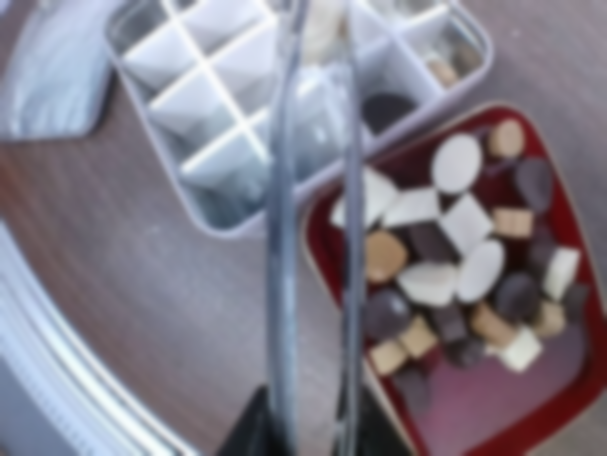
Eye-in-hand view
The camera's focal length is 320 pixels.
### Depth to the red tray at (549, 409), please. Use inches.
7 inches

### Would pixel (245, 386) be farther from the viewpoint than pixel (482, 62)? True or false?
True

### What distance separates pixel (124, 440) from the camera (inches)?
8 inches

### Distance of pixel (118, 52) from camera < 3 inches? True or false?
False

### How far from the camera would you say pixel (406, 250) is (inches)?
7 inches

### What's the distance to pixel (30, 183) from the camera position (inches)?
9 inches

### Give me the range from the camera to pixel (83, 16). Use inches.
9 inches

